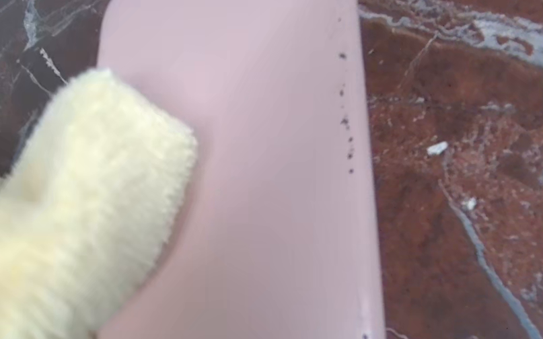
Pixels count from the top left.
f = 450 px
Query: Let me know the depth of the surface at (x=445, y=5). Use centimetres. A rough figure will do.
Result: 15 cm
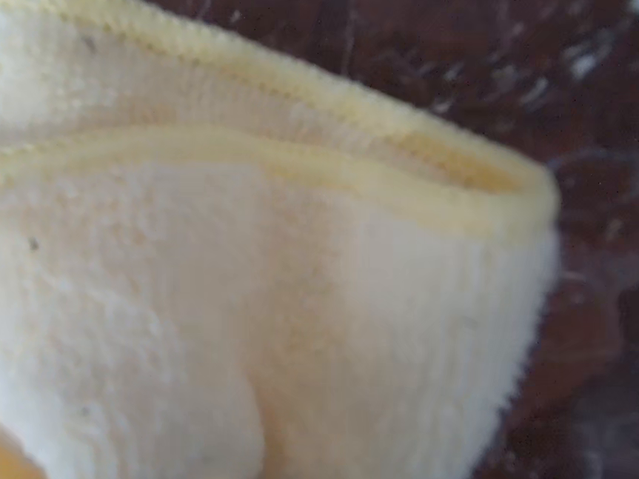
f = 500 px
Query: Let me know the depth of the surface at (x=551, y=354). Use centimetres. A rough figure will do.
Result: 9 cm
